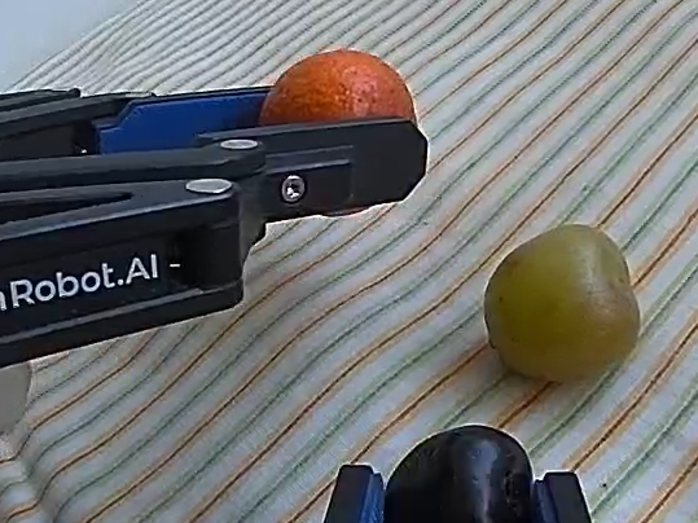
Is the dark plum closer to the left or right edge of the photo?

right

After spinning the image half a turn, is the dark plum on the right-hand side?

no

